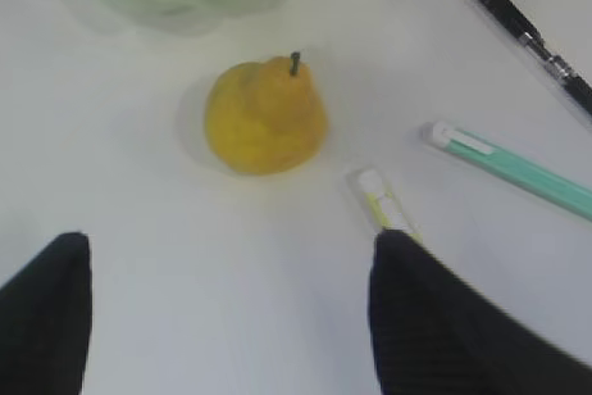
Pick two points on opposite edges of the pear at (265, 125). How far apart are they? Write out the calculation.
Real span ≈ 6.9 cm
Opposite edges: (253, 62), (275, 171)
Span in pixels = √((275 - 253)² + (171 - 62)²) = 111 px
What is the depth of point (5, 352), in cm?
7.9
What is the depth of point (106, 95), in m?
0.44
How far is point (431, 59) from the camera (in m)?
0.43
